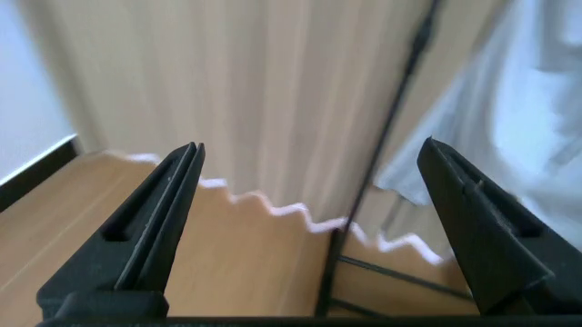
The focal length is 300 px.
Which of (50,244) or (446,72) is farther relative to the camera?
(50,244)

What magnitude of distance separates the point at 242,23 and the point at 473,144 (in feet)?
2.222

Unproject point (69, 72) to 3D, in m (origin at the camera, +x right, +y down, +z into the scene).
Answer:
(-0.900, -0.362, 1.192)

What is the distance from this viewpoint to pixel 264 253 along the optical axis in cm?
116.7

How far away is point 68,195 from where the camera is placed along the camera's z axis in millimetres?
1265

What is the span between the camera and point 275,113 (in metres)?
1.027

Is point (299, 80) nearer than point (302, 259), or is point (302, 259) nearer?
point (299, 80)

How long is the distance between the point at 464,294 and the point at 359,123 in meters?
0.762

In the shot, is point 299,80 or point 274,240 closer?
point 299,80

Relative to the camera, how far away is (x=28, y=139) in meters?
1.237

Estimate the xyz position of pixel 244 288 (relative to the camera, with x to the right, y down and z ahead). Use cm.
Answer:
(-17.1, 45.7, 106.4)

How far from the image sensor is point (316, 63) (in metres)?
0.843

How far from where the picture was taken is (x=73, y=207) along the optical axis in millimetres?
1225

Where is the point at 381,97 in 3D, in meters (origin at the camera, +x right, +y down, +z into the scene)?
(0.260, -0.185, 0.862)

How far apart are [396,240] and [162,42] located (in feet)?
3.710

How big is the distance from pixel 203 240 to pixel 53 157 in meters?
0.819

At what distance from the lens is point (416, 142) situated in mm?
837

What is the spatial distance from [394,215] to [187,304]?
79.8 centimetres

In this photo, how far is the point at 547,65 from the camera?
557mm

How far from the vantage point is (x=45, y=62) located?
3.706 ft

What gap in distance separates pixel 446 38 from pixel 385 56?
144mm
